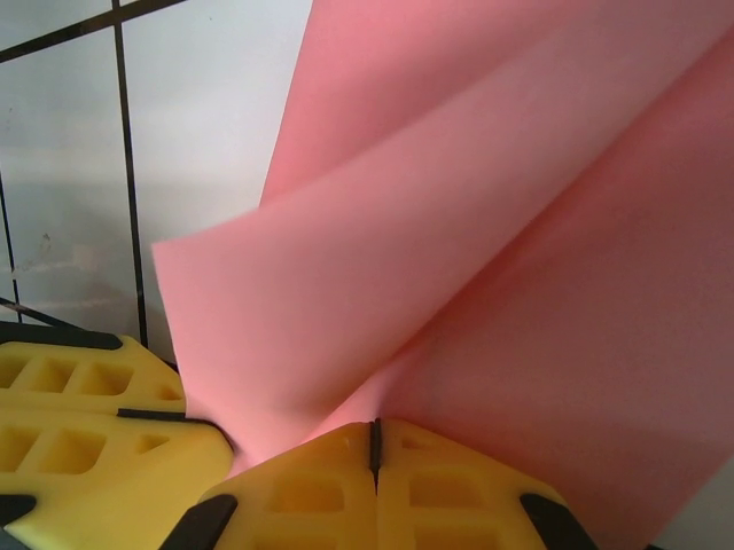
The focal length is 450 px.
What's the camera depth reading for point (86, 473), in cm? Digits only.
8.9

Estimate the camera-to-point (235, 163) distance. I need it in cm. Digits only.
10.7

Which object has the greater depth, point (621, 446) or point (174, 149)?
point (174, 149)

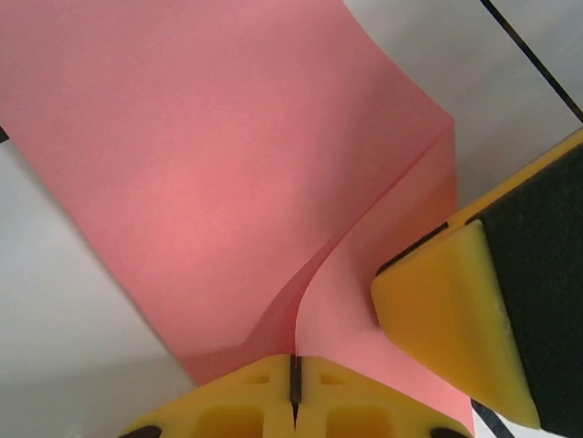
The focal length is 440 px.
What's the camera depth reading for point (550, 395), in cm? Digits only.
6.7

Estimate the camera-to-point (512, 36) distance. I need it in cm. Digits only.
15.0

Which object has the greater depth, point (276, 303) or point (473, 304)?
point (276, 303)

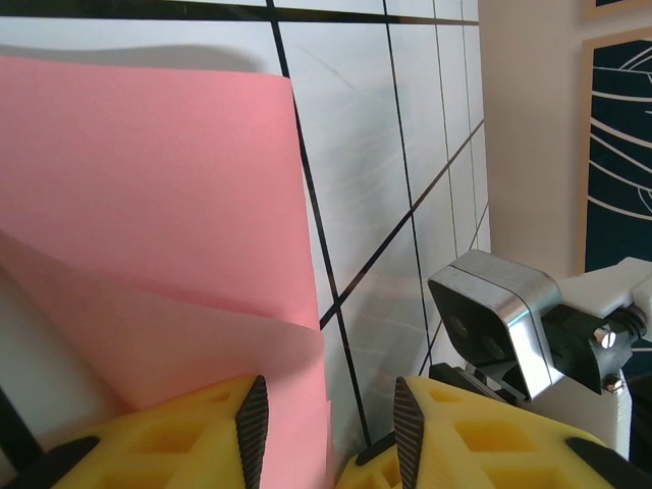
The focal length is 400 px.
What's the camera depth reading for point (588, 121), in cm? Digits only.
46.7

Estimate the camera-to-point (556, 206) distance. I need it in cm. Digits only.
52.0

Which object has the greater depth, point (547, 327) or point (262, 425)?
point (547, 327)

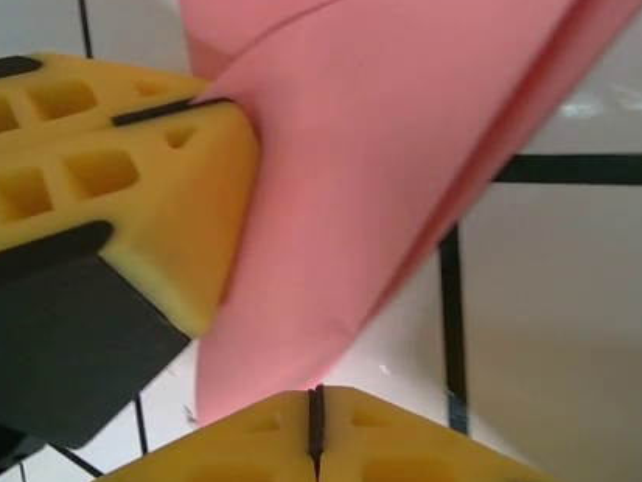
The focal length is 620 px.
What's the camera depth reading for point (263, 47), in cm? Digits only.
10.9

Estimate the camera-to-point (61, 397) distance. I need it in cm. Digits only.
10.0

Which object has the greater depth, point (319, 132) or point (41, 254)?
point (319, 132)

